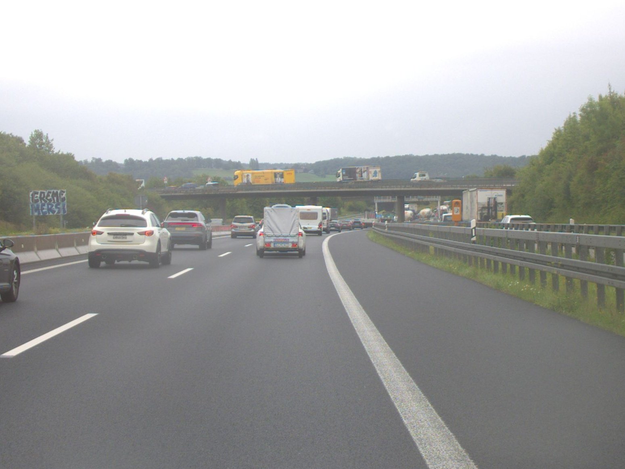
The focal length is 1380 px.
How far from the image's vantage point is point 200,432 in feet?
31.3

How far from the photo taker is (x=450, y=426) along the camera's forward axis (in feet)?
32.6

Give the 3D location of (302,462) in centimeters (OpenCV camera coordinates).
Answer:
(-6, 141, 858)

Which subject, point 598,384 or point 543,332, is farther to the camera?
point 543,332

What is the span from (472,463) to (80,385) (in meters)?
4.84

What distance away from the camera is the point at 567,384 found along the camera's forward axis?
40.9 feet

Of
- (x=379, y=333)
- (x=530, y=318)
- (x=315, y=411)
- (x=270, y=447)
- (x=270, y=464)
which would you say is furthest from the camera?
(x=530, y=318)

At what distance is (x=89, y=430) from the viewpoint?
972cm

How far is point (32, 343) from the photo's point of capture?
15927 mm

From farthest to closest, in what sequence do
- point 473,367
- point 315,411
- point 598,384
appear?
point 473,367 > point 598,384 > point 315,411

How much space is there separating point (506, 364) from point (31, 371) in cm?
475

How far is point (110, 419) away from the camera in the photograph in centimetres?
1030

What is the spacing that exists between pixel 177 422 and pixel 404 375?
3531 millimetres

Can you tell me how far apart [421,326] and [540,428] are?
885 cm

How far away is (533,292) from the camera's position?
25871 mm

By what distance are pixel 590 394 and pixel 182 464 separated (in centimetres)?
470

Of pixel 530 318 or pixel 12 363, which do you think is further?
pixel 530 318

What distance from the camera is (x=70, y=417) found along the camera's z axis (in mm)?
10246

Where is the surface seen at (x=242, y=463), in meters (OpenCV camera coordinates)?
(-0.44, 1.41, 8.56)

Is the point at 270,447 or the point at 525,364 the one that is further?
the point at 525,364

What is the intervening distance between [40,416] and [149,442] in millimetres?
1518

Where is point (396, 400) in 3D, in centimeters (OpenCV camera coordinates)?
(68, 133, 1115)

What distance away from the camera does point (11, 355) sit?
14.4 meters
